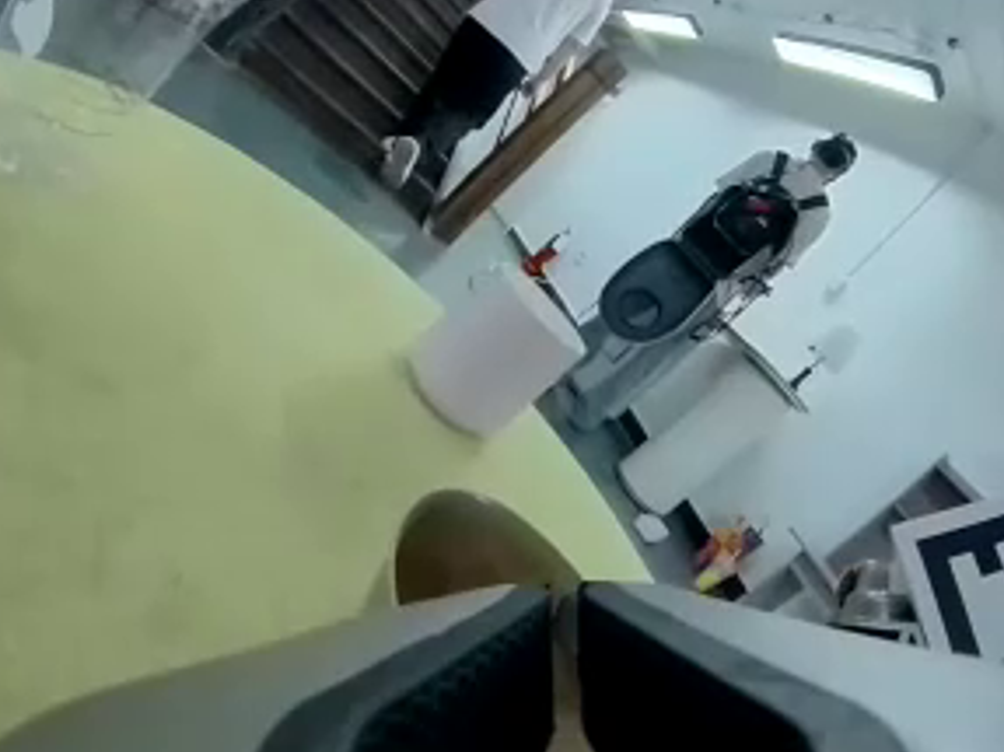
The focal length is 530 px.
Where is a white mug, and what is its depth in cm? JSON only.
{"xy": [488, 365], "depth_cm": 32.0}
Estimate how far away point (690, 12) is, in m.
3.729
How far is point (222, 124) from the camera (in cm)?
150.2
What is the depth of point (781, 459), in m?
2.075
